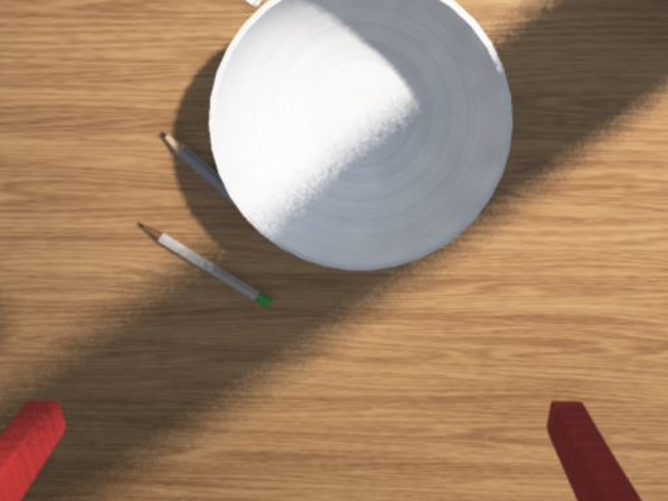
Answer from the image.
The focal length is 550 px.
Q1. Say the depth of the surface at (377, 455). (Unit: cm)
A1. That's 50.1 centimetres.

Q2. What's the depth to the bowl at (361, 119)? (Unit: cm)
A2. Somewhere near 36.5 centimetres.

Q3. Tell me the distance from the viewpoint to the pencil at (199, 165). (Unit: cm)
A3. 38.1 centimetres from the camera.

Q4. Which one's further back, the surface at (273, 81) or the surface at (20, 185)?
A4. The surface at (20, 185), by depth.

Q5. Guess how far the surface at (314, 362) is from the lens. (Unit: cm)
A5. Around 46.1 centimetres.

